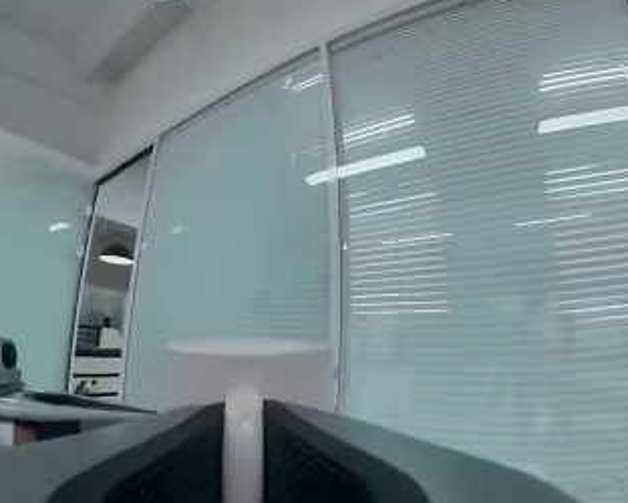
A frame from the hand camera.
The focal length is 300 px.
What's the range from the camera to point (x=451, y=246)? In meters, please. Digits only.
0.90
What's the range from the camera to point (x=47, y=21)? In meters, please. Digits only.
1.78
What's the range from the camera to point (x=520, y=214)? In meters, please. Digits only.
0.80
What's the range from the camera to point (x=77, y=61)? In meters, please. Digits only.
2.26
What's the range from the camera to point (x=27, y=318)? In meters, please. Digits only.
1.72
